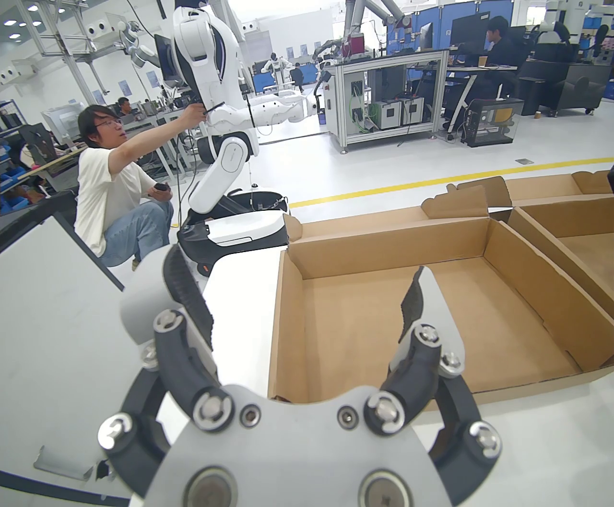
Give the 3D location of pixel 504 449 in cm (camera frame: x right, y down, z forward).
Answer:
(18.2, 17.1, 18.0)

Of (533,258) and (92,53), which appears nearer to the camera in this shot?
(533,258)

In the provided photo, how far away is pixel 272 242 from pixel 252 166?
7.120 ft

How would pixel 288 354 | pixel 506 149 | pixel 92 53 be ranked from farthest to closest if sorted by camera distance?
1. pixel 92 53
2. pixel 506 149
3. pixel 288 354

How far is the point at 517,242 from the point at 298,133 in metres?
4.216

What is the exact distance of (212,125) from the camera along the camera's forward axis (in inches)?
38.87

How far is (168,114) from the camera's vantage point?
109.30 inches

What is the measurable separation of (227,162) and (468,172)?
7.159ft

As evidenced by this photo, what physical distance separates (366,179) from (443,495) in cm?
248.4

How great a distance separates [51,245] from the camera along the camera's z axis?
375 millimetres

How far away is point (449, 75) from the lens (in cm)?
254.6

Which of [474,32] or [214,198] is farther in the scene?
[474,32]

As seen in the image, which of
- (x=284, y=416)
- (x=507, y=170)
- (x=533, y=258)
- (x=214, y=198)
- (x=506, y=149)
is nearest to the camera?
(x=284, y=416)

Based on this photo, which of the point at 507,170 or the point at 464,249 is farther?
the point at 507,170

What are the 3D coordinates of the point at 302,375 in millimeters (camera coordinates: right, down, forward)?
(3, 130, 249)

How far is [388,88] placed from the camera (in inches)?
113.52

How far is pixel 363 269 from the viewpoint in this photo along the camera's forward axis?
1.227 feet

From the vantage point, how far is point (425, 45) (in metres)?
2.624

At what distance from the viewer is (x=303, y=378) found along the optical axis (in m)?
0.248

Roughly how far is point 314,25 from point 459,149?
3541 mm

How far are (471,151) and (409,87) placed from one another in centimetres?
153.4

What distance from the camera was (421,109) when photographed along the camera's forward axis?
2724 millimetres

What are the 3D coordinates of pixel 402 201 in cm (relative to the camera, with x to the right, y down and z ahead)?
(86.8, -46.5, 190.7)
